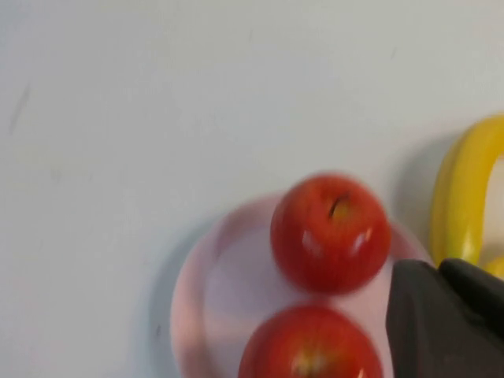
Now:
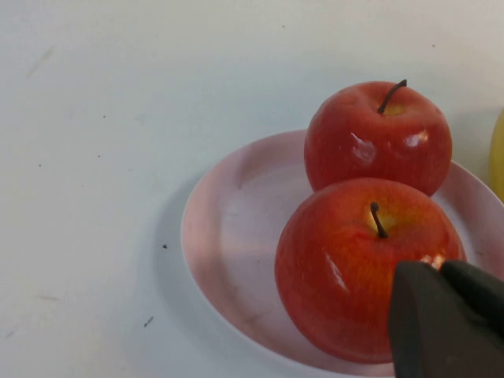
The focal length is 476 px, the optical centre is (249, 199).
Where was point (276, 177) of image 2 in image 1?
[249, 242]
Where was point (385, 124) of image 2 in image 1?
[333, 232]
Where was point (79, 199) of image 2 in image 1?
[81, 282]
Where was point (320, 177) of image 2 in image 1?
[283, 267]
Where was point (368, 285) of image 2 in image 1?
out of view
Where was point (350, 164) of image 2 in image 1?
[307, 263]
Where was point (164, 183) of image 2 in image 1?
[152, 256]
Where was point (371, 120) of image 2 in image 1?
[322, 228]
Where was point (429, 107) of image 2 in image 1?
[370, 207]
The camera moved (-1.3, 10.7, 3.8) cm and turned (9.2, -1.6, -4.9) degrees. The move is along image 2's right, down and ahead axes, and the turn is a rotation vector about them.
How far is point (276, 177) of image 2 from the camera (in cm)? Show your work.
In image 1: (249, 242)
Lens distortion: small
Corrected for the turn = (249, 242) rotated by (-9.2, 1.6, 4.9) degrees = (255, 321)
Shift in y = 321 - 177 = 144 px
Pixels from centre = 321 - 199 = 122 px
Depth = (focal length × move down - pixels from centre × move ahead) / shift = (476 × 10.7 - 122 × 3.8) / 144 = (5093.2 - 463.6) / 144 = 4629.6 / 144 = 32.2 cm
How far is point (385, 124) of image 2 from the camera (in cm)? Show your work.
In image 1: (333, 232)
Lens distortion: small
Corrected for the turn = (333, 232) rotated by (-9.2, 1.6, 4.9) degrees = (343, 319)
Shift in y = 319 - 124 = 195 px
Pixels from centre = 319 - 199 = 120 px
Depth = (focal length × move down - pixels from centre × move ahead) / shift = (476 × 10.7 - 120 × 3.8) / 195 = (5093.2 - 456) / 195 = 4637.2 / 195 = 23.8 cm
